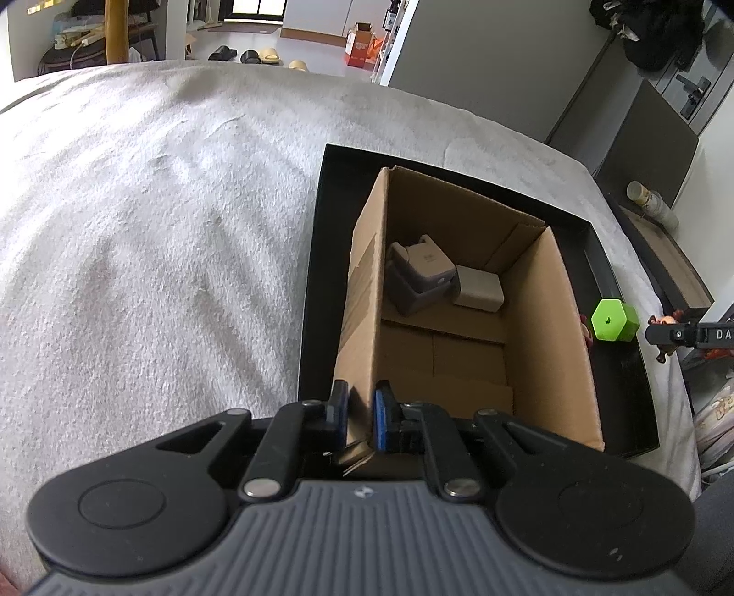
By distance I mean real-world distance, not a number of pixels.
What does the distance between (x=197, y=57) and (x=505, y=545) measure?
8.016ft

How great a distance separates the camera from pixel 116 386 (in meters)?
0.206

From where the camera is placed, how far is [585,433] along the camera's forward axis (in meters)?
0.171

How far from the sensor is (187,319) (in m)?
0.246

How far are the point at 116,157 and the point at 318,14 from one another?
8.529ft

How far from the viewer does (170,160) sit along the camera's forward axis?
349 mm

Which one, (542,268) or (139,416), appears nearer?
(139,416)

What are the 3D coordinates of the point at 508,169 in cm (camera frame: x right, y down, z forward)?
(26.7, -24.7, 54.4)

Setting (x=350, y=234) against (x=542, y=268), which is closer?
(x=542, y=268)

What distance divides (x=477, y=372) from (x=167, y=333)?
0.258 meters

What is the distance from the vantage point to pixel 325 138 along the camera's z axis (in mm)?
446

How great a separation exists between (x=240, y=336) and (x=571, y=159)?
0.860 meters

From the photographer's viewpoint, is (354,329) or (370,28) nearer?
(354,329)

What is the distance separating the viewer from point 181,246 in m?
0.280

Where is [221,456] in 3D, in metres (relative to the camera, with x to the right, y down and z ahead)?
(-0.032, 0.035, 0.069)

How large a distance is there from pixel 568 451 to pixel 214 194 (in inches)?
14.43

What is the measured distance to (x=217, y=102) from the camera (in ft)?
1.508

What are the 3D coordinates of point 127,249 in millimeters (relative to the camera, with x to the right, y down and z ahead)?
(-222, -53, 265)

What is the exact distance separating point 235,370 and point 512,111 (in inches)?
72.68

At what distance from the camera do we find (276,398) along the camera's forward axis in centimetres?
23.4

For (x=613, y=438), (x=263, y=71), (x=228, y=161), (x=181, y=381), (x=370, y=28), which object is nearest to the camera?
(x=181, y=381)

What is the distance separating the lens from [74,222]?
0.266m

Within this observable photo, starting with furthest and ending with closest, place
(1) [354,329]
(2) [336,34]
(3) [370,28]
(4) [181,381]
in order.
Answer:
(2) [336,34], (3) [370,28], (4) [181,381], (1) [354,329]
